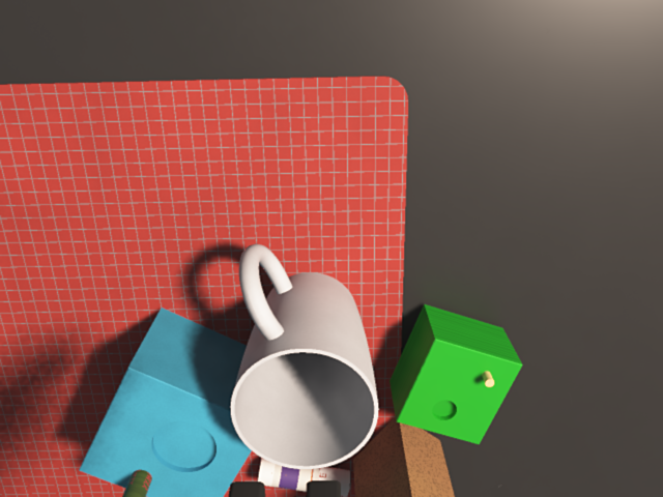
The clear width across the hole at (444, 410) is 0.6 inches.
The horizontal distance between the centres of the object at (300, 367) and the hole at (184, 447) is 3.4 inches.
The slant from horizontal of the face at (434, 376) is 0°.
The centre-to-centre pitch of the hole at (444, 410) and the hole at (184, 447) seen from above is 6.0 inches.
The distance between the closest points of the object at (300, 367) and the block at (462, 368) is 1.3 inches.
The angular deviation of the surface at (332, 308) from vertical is 4°.
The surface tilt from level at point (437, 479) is 90°.
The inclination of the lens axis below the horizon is 67°.
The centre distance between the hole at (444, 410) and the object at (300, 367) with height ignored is 3.7 inches.
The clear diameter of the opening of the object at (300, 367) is 2.7 inches.
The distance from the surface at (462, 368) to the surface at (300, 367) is 4.0 inches.
